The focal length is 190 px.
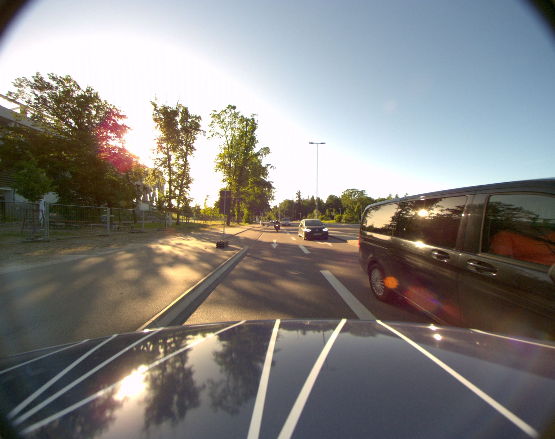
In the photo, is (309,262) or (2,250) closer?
(309,262)

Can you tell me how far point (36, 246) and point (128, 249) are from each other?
3.96 m

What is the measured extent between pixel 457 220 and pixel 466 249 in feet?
1.09

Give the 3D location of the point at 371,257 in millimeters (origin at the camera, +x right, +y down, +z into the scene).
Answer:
(1784, 697, 3751)

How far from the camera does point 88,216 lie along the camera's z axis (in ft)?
77.2

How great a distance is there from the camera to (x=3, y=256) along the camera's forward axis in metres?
7.13

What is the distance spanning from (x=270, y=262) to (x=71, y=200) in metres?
29.0

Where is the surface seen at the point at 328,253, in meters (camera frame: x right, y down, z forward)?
(2.38, 1.51, 9.25)

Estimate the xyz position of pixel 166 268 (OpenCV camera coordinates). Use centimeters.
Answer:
(-356, 148, 620)

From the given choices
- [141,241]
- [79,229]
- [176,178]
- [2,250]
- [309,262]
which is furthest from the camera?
[176,178]

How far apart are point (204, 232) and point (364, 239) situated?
19816 mm

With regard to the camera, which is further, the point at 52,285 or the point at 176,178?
the point at 176,178

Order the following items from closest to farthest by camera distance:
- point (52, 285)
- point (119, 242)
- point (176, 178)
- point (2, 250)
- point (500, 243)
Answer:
point (500, 243) → point (52, 285) → point (2, 250) → point (119, 242) → point (176, 178)

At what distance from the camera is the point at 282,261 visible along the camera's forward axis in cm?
782

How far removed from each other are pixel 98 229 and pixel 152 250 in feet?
50.3

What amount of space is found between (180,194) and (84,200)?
12.3 metres

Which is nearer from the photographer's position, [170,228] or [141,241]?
[141,241]

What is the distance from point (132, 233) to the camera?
16.6 meters

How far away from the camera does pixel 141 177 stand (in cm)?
2755

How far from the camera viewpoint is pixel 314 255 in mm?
8888

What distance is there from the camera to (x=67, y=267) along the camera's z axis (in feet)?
19.8

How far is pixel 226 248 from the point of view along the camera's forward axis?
1012cm

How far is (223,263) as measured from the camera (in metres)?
7.03
